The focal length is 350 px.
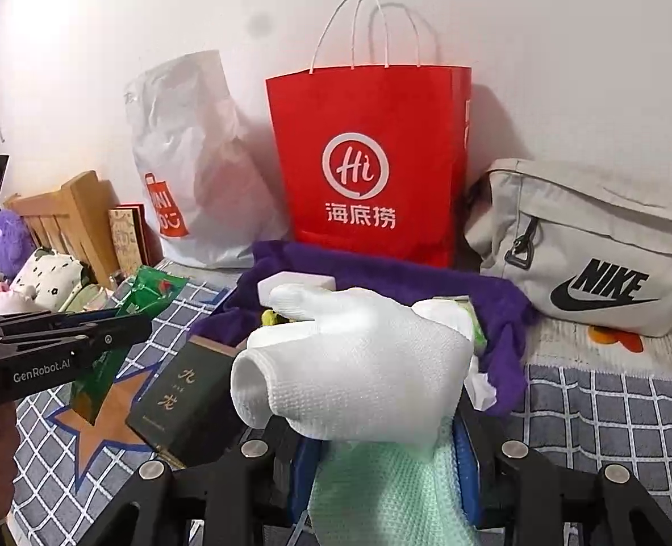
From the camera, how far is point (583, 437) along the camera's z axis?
235mm

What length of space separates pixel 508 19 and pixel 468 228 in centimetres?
29.1

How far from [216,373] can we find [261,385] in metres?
0.224

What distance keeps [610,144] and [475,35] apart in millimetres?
233

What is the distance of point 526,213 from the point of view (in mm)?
347

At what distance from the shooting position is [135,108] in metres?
0.379

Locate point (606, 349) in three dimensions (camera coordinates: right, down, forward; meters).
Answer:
(0.315, 0.087, 0.314)

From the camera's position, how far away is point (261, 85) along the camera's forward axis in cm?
51.3

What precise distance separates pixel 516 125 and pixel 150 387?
0.525 m

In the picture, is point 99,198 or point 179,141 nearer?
point 179,141

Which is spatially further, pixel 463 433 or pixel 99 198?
pixel 99 198

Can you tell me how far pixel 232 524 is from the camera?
0.053m

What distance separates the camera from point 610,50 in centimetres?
27.2

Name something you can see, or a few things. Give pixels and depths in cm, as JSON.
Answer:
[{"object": "white-and-green glove", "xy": [367, 390], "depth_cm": 9.2}, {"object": "white-and-mint glove", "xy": [379, 419], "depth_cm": 9.0}]

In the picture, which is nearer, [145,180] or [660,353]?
[660,353]

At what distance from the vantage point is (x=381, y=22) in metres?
0.388

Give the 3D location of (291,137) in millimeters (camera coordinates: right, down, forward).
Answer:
(-59, -170, 417)

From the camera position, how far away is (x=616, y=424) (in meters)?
0.237
